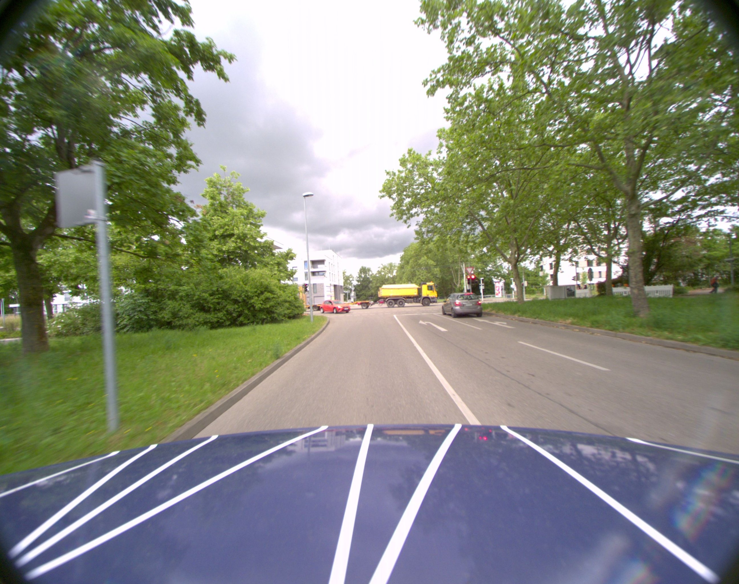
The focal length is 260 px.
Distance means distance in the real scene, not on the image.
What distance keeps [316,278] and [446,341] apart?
2386 inches

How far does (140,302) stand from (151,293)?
0.76 metres

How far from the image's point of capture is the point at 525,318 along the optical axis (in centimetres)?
1324

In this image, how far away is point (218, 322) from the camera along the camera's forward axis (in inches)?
642

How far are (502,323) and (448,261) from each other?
60347 millimetres

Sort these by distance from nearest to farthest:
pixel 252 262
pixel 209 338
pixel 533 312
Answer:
pixel 209 338 < pixel 533 312 < pixel 252 262

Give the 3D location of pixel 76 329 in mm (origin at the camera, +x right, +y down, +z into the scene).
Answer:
(-16076, 1906, 14177)

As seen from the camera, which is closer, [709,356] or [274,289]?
[709,356]

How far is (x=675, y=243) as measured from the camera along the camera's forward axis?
24.3 m

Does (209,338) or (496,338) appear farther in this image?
(209,338)

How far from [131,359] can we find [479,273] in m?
77.6

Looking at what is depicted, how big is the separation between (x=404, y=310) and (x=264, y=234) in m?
15.0

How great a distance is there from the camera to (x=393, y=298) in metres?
35.2

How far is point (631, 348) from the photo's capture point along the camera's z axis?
7018mm

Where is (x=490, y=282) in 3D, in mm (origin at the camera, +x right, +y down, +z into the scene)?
(34290, -3508, 74378)

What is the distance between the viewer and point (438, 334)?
35.7ft

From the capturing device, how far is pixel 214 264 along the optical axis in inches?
433

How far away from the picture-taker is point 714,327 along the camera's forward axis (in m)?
6.86

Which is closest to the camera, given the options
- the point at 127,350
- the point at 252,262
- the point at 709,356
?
the point at 709,356

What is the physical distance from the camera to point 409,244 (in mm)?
69386

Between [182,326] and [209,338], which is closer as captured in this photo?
[209,338]

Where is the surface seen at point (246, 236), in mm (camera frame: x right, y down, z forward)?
(-9234, -4314, 19250)

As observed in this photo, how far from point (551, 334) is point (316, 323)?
1181 cm
